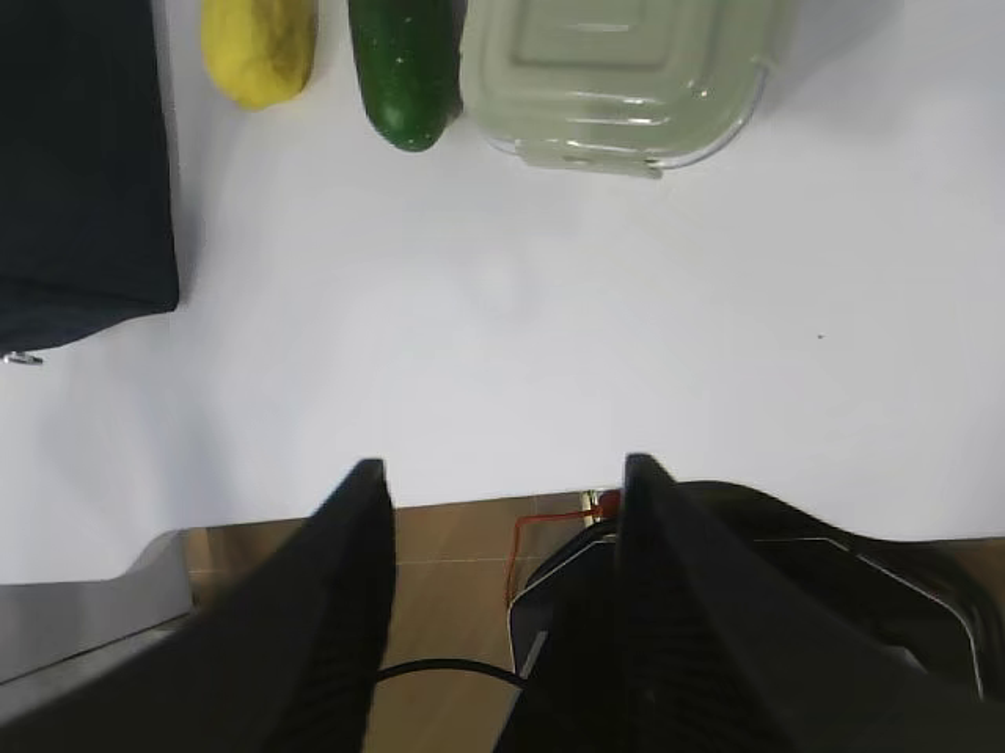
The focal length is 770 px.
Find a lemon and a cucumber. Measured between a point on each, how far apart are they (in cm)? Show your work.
Lemon: at (258, 50), depth ≈ 35.0 cm
Cucumber: at (404, 69), depth ≈ 30.3 cm
Offset in the image plane ≈ 7.6 cm
Depth offset = 35.0 - 30.3 = 4.7 cm
Total distance = √(offset in the image plane² + depth offset²) = √(7.6² + 4.7²) = 8.9 cm
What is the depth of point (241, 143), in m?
0.407
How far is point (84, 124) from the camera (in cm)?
37.3
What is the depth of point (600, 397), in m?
0.310
